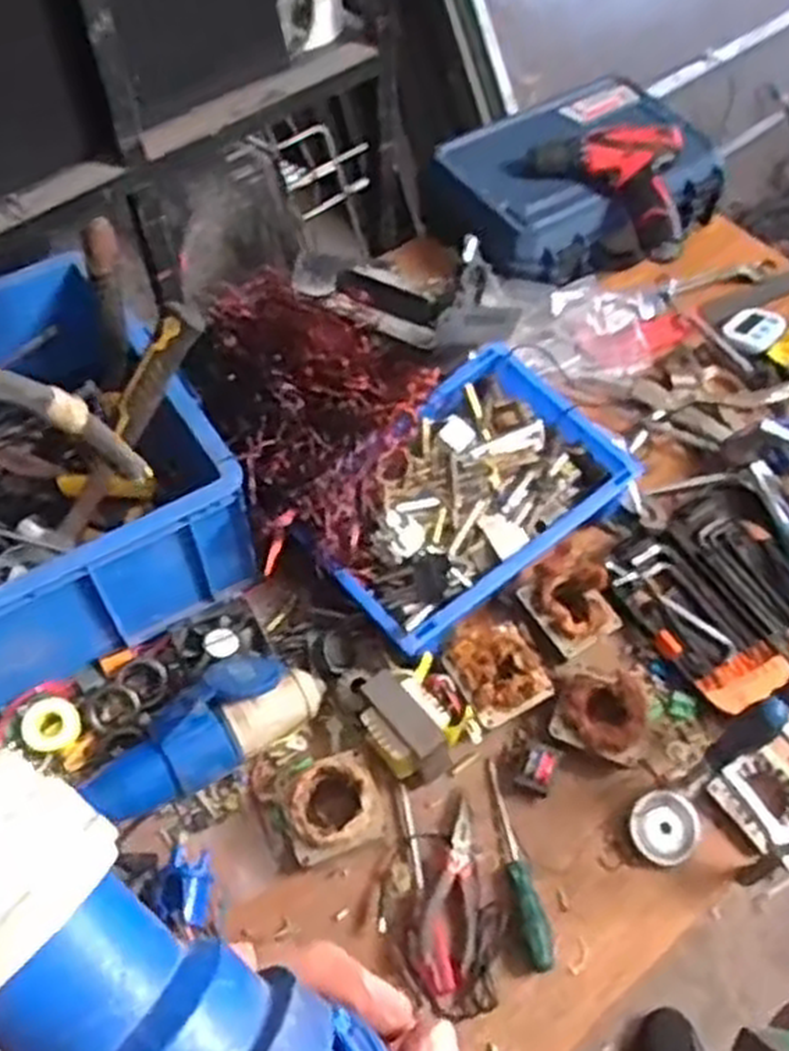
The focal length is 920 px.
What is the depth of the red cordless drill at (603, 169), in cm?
111.1
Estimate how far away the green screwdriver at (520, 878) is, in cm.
79.8
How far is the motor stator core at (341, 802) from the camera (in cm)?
79.9
